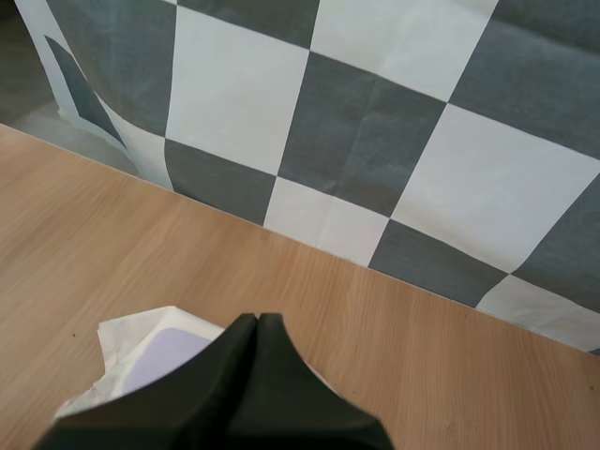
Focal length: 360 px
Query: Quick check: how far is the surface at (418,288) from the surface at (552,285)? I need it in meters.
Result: roughly 0.153 m
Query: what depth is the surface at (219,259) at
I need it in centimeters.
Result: roughly 46.0 cm
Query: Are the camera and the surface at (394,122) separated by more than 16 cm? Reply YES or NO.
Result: YES
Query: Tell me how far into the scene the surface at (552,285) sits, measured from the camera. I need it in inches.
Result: roughly 16.4 in
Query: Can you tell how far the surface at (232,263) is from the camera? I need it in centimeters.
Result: roughly 45.9 cm
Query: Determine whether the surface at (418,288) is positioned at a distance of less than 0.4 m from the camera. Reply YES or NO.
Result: NO
